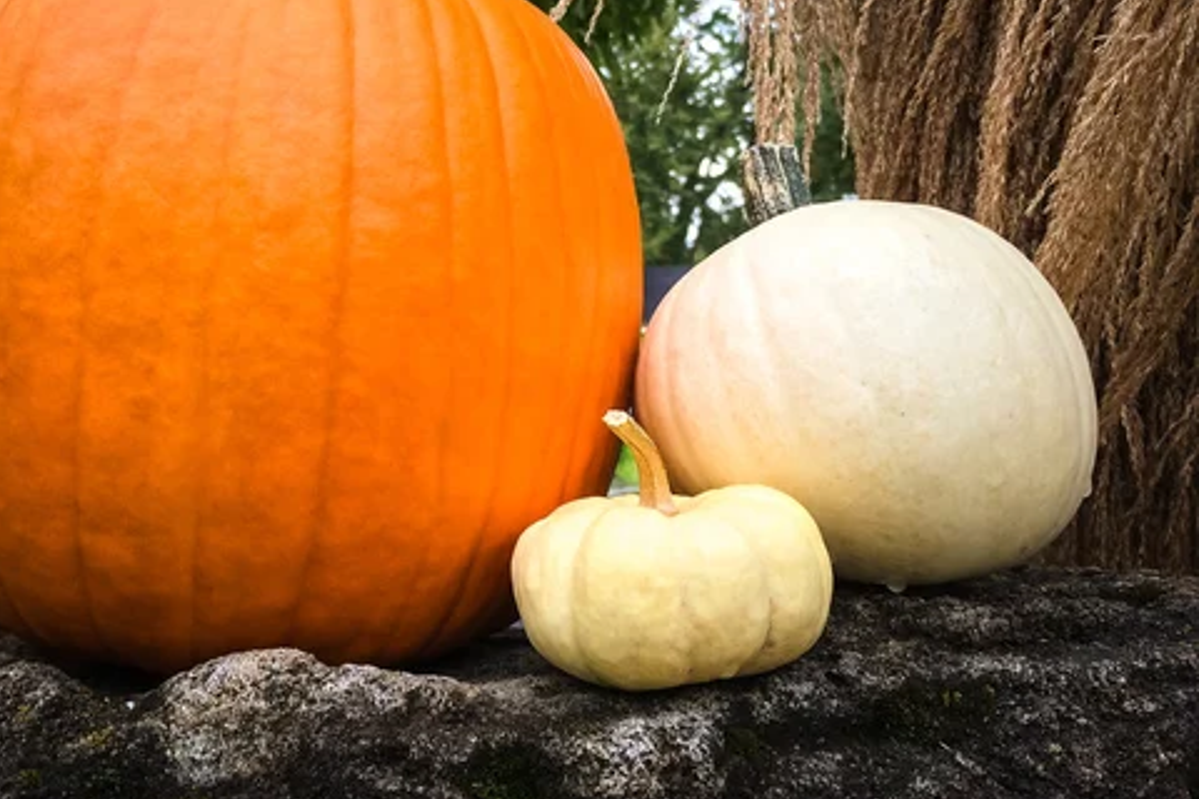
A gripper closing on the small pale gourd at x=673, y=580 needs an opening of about 105 millimetres.
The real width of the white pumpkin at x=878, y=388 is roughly 168 millimetres.
